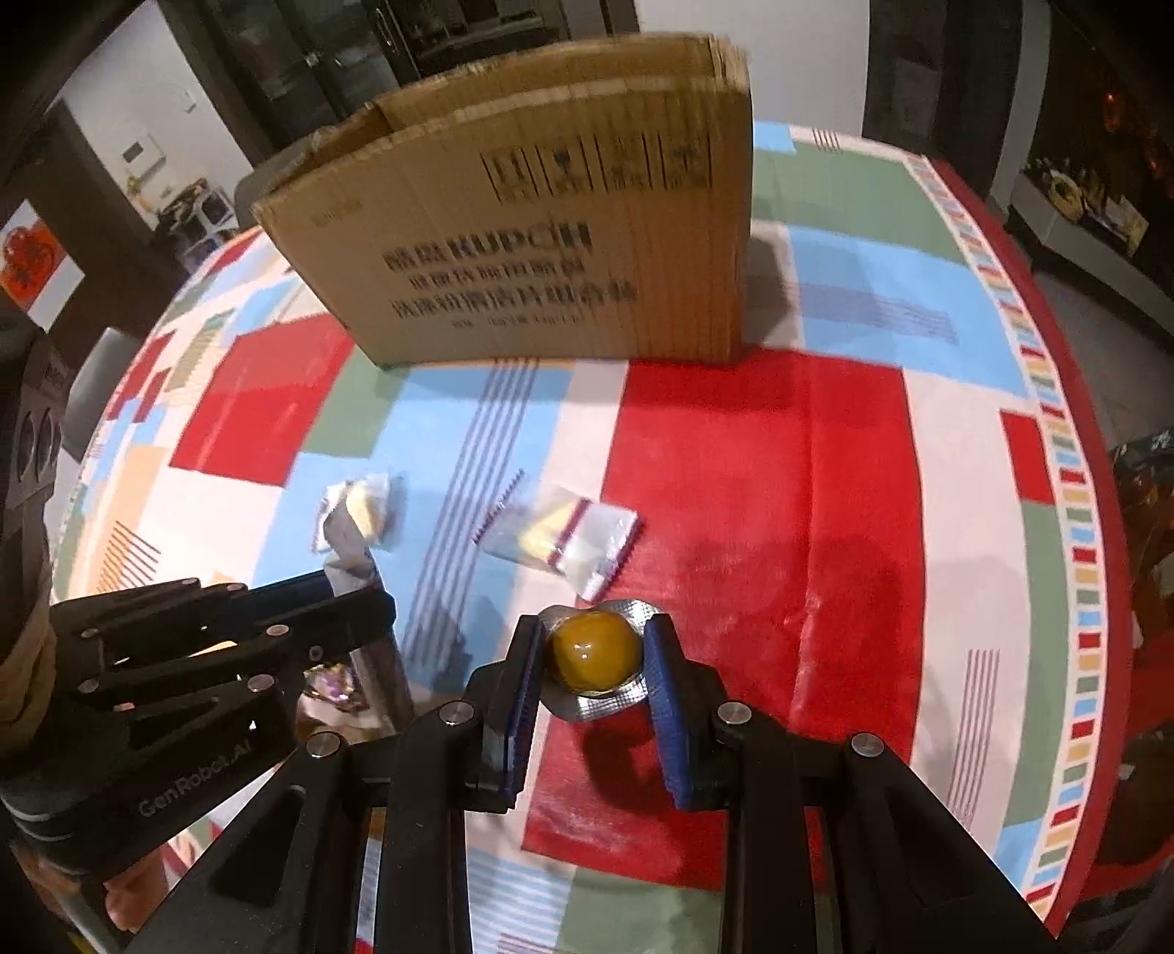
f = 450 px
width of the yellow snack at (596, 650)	2.3 cm.
